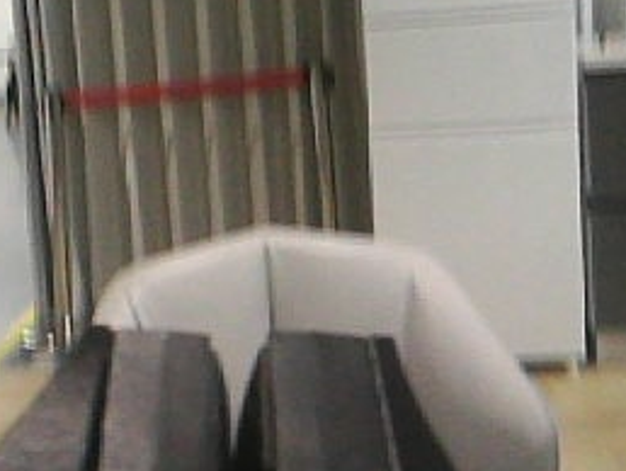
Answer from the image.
Q: Figure out the depth difference between the spot at pixel (132, 311) and the closer spot at pixel (209, 382)
(A) 111.9 cm (B) 168.8 cm
A: (A) 111.9 cm
Q: please estimate depth for the spot at pixel (76, 443)
(A) 9.3 cm (B) 19.3 cm
A: (A) 9.3 cm
Q: What's the camera depth reading for the spot at pixel (471, 447)?
(A) 68.0 cm (B) 116.9 cm
A: (B) 116.9 cm
Q: Can you tell how far the spot at pixel (272, 246) is from the camera?
(A) 80.5 cm (B) 205.3 cm (C) 128.5 cm (D) 50.4 cm
A: (C) 128.5 cm
Q: I'd like the distance from the camera to the spot at pixel (476, 338).
(A) 64.2 cm (B) 34.3 cm (C) 120.1 cm
A: (C) 120.1 cm
Q: From the viewpoint of this shot, is the spot at pixel (510, 467) under 50 cm away?
(A) Yes (B) No
A: (B) No
